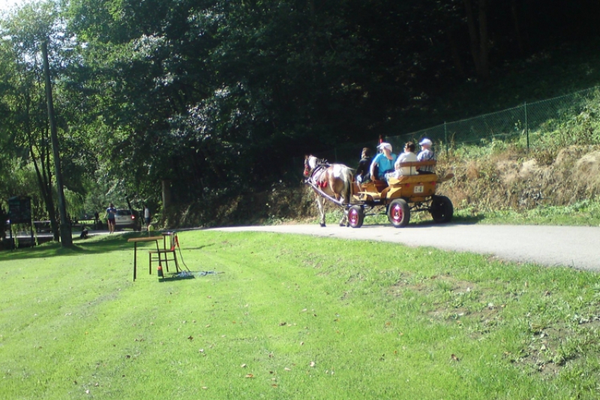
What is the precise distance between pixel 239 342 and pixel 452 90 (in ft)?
92.4

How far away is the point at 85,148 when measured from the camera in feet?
123

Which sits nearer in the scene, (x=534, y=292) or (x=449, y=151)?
(x=534, y=292)

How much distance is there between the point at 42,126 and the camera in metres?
34.0

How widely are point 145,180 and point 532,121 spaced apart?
2638 cm

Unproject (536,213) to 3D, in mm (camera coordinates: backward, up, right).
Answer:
(-14336, -331, 5798)

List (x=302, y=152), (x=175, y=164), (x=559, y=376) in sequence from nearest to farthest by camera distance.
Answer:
(x=559, y=376) < (x=302, y=152) < (x=175, y=164)

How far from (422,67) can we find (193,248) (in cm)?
1976

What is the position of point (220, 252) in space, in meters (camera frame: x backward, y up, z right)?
(-18.61, -1.67, -2.52)

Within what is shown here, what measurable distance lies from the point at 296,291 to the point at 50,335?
3984 millimetres

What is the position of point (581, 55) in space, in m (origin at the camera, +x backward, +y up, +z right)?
(-30.06, 7.44, 14.47)

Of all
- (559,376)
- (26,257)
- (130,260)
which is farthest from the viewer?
(26,257)

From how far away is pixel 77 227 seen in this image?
69.7m

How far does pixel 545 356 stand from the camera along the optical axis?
5539 millimetres

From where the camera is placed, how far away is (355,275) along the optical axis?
10305 millimetres

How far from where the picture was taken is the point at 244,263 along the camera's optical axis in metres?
15.1

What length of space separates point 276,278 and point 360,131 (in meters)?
19.0

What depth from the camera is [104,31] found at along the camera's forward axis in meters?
35.8

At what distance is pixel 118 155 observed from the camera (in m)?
35.4

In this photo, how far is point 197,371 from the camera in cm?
663

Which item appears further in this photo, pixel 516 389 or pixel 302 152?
pixel 302 152

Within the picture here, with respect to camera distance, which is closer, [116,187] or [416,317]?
[416,317]

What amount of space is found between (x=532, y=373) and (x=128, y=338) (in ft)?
17.2
